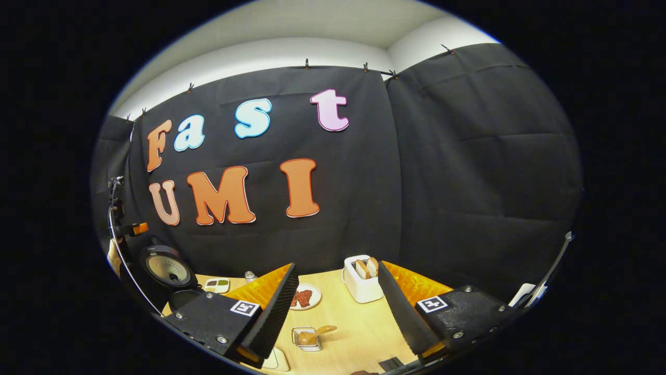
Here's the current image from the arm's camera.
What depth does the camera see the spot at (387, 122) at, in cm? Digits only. 83.6
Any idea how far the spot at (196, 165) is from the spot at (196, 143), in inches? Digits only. 5.2
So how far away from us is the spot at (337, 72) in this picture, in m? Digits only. 0.718
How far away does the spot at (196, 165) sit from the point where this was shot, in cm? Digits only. 60.7
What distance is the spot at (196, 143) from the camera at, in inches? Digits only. 23.3
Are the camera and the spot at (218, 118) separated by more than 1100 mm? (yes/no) No
